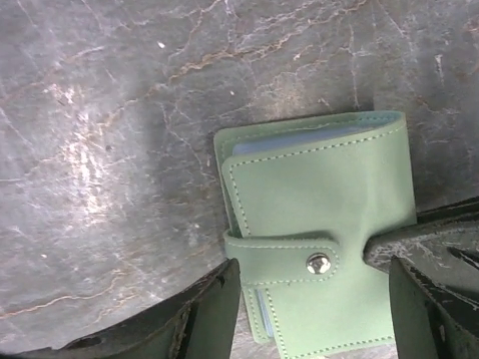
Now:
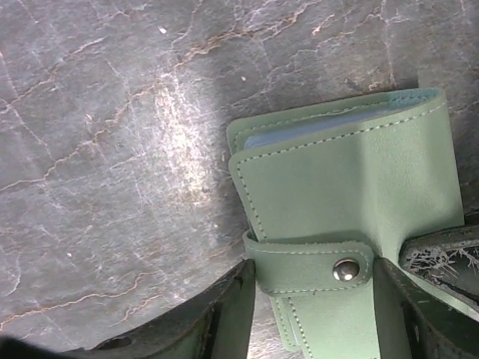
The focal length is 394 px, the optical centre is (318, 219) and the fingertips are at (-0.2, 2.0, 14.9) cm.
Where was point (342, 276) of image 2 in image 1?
[315, 269]
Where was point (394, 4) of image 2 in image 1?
[359, 41]
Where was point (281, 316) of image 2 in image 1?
[253, 309]
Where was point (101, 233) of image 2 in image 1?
[81, 233]
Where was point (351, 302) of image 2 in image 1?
[321, 292]
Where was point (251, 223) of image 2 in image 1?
[235, 221]
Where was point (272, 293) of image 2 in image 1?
[251, 285]
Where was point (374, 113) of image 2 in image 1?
[348, 130]
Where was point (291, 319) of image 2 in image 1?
[264, 310]
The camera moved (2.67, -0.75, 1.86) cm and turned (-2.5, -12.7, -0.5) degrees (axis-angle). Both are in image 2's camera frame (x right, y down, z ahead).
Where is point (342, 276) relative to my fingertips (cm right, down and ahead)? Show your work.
Same point in image 1: (315, 269)
Lens distortion: small
Corrected for the turn = (315, 269) rotated by (2.5, 12.7, 0.5) degrees = (403, 253)
Shift in x = 403 − 342 = 61 px
Pixels from centre = 403 − 318 = 85 px
Depth = (focal length × move right − pixels from centre × move ahead) ÷ shift = (394 × 2.67 − 85 × 1.86) ÷ 61 = (1051.98 − 158.1) ÷ 61 = 893.88 ÷ 61 = 14.7 cm
Right of the camera = (x − centre x) × depth ÷ focal length = (342 − 318) × 14.7 ÷ 394 = 0.9 cm
Down from the camera = (y − centre y) × depth ÷ focal length = (276 − 219) × 14.7 ÷ 394 = 2.1 cm
From the fingertips = (right, down, depth) − fingertips = (0.9, 2.1, 14.7) − (-0.2, 2.0, 14.9) = (1.1, 0.1, -0.2) cm
Between the fingers? yes
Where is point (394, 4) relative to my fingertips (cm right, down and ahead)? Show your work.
Same point in image 1: (359, 41)
Lens distortion: small
Corrected for the turn = (359, 41) rotated by (2.5, 12.7, 0.5) degrees = (455, 11)
Shift in x = 455 − 394 = 61 px
Pixels from centre = 455 − 318 = 137 px
Depth = (focal length × move right − pixels from centre × move ahead) ÷ shift = (394 × 2.67 − 137 × 1.86) ÷ 61 = (1051.98 − 254.82) ÷ 61 = 797.16 ÷ 61 = 13.1 cm
Right of the camera = (x − centre x) × depth ÷ focal length = (394 − 318) × 13.1 ÷ 394 = 2.5 cm
Down from the camera = (y − centre y) × depth ÷ focal length = (4 − 219) × 13.1 ÷ 394 = -7.1 cm
From the fingertips = (right, down, depth) − fingertips = (2.5, -7.1, 13.1) − (-0.2, 2.0, 14.9) = (2.7, -9.1, -1.8) cm
Between the fingers? no
